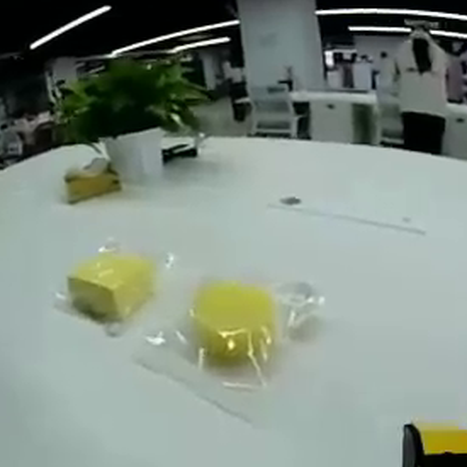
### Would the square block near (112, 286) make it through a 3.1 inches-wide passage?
No.

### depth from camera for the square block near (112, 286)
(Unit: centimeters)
Approximately 37.5 centimeters.

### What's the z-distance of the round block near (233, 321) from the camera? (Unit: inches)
Approximately 12.1 inches.

